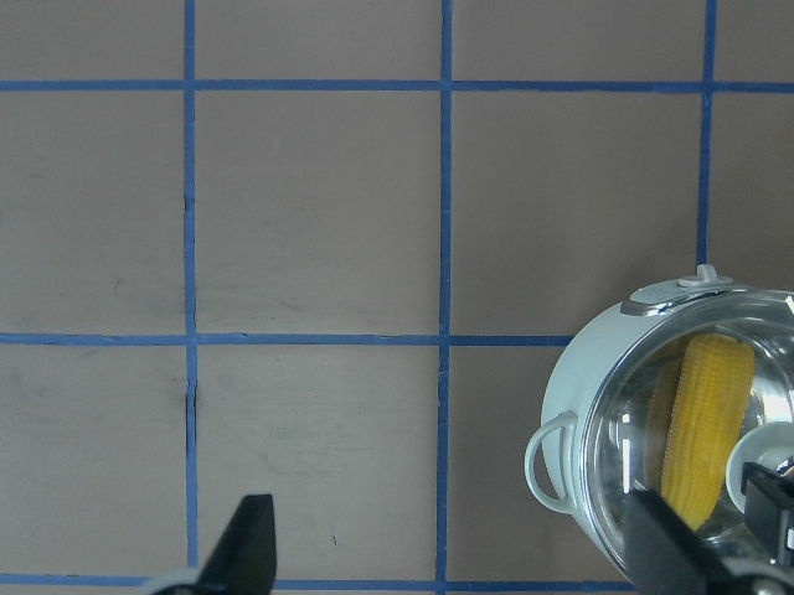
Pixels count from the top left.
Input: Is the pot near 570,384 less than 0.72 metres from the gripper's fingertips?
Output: Yes
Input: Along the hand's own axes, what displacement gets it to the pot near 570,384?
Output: 0.123 metres to the right, 0.042 metres down, 0.295 metres forward
